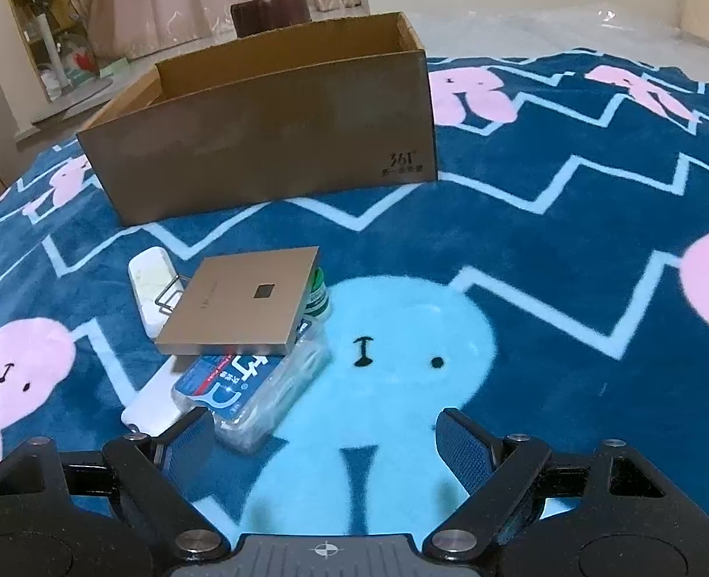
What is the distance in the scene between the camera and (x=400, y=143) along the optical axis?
0.365 m

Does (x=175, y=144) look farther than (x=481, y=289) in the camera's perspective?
Yes

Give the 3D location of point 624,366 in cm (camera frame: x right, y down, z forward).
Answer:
(15.6, 4.2, 21.4)

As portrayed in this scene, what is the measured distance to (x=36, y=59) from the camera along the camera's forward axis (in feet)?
4.506

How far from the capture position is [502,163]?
0.396 meters

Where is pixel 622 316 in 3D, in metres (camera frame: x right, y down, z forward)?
(0.171, 0.016, 0.240)

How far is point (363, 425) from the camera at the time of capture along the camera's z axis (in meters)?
0.219

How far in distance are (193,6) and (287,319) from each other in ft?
7.074

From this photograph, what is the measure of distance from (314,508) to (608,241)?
10.88 inches

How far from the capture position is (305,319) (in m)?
0.249

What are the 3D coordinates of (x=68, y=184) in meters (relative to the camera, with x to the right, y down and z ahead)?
(-0.431, -0.164, 0.548)

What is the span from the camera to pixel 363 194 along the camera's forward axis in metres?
0.388

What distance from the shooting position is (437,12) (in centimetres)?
114.0

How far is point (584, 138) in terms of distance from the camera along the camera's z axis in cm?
41.0

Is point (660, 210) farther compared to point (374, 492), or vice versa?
point (660, 210)

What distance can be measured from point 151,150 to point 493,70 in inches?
19.82

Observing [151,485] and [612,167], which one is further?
[612,167]

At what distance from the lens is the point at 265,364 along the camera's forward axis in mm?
226

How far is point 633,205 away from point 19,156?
6.661 feet

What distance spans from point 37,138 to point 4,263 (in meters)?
1.373

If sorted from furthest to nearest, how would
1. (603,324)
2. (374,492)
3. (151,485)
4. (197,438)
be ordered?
(603,324), (374,492), (197,438), (151,485)

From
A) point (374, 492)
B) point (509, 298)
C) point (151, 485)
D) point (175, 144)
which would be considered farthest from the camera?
point (175, 144)

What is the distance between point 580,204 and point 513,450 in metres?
0.306
